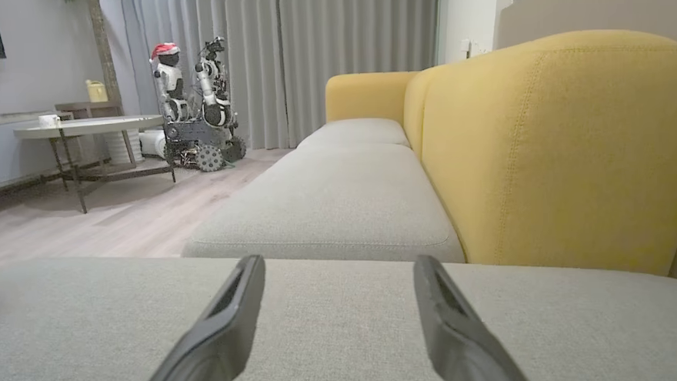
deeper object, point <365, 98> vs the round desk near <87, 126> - Point <365, 98>
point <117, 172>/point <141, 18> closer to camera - Point <117, 172>
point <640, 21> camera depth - 2.5ft
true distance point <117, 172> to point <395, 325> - 10.2ft
